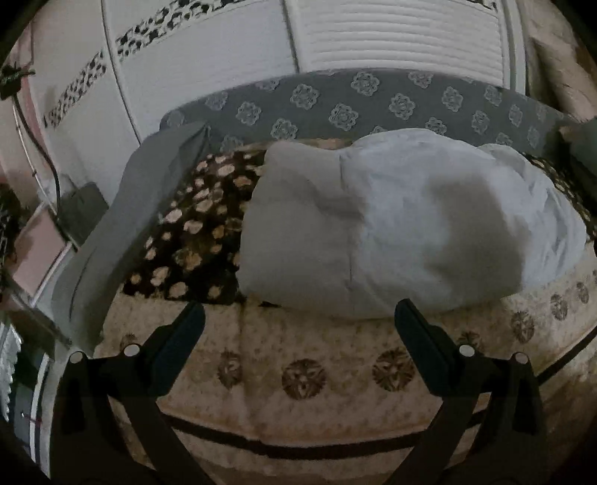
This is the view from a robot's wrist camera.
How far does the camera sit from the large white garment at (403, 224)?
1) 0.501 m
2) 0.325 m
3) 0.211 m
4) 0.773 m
3) 0.211 m
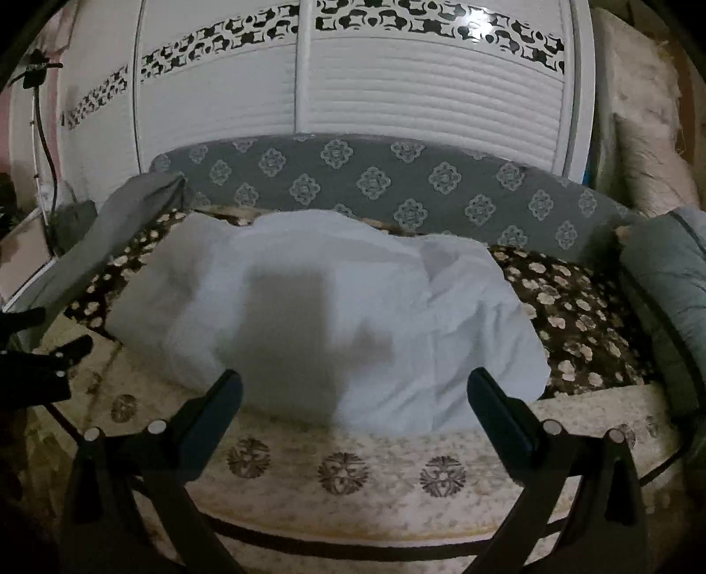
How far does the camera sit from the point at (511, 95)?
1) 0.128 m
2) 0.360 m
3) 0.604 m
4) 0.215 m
3) 0.604 m
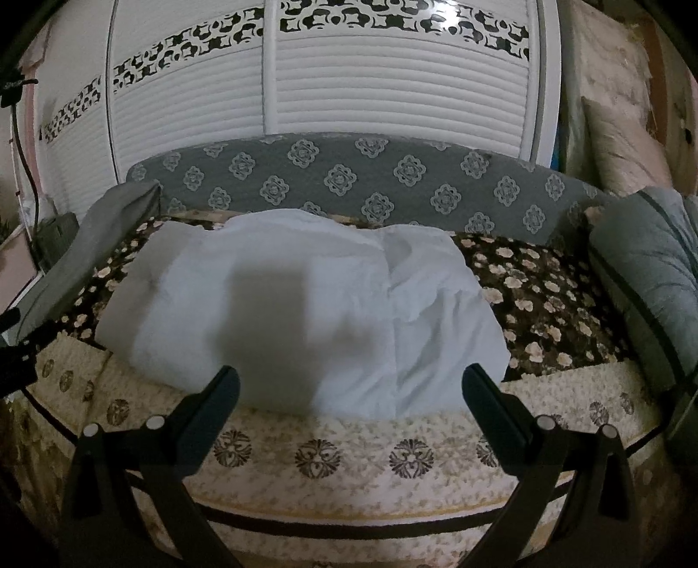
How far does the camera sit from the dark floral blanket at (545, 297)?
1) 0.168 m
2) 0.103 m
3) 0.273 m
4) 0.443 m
4) 0.443 m
